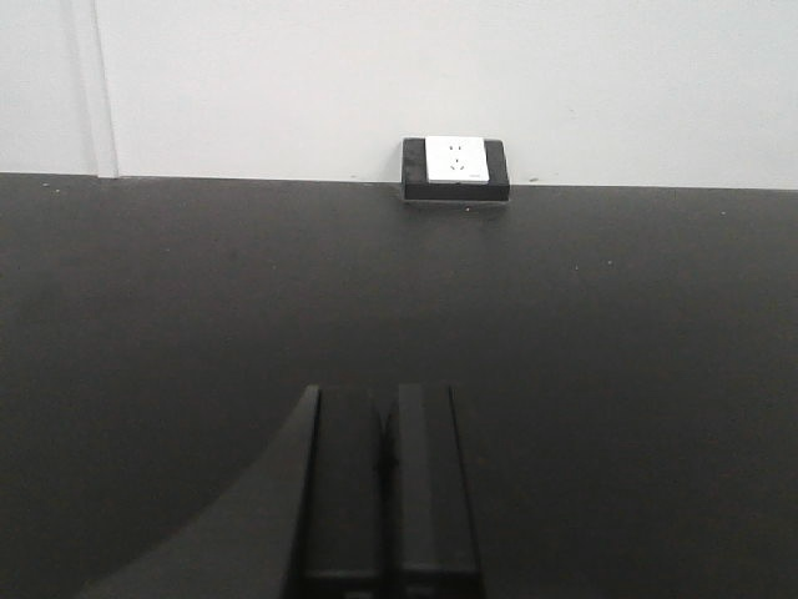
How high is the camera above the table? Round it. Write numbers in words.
Twenty-five centimetres
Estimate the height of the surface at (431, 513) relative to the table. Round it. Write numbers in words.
Nineteen centimetres
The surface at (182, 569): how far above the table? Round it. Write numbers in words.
Nineteen centimetres
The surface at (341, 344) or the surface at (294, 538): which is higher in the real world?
The surface at (294, 538)
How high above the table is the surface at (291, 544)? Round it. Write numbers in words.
Nineteen centimetres
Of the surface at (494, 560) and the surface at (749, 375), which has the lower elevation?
The surface at (749, 375)
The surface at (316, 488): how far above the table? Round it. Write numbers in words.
Nineteen centimetres
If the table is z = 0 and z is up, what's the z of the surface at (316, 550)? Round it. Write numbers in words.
Nineteen centimetres
